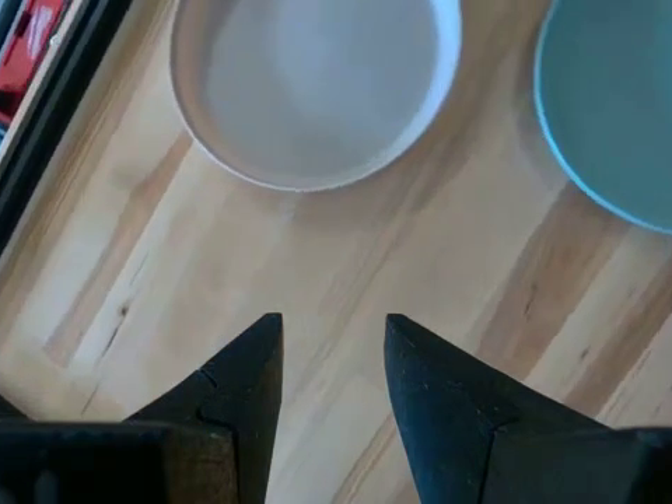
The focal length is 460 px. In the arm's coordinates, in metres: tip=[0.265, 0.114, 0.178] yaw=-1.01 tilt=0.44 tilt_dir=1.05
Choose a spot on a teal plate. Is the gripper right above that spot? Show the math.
Teal plate: pixel (639, 58)
Going straight down, the gripper lands at: (379, 296)
Gap right in the image ≈ 0.152 m
Gap up in the image ≈ 0.141 m
Image right, in the arm's axes = (cos(yaw), sin(yaw)) = (cos(-1.01), sin(-1.01)) = (0.532, -0.847)
Image up, in the arm's axes = (-sin(yaw), cos(yaw)) = (0.847, 0.532)
Move = gap right × image right + gap up × image up = 0.152 × (0.532, -0.847) + 0.141 × (0.847, 0.532) = (0.200, -0.054) m
Target = tip + move = (0.265, 0.114) + (0.200, -0.054) = (0.465, 0.060) m
Distance to move = √(0.200² + (-0.054)²) = 0.207 m
Lined up (within 0.02 m)? 0.207 ≥ 0.02, so no
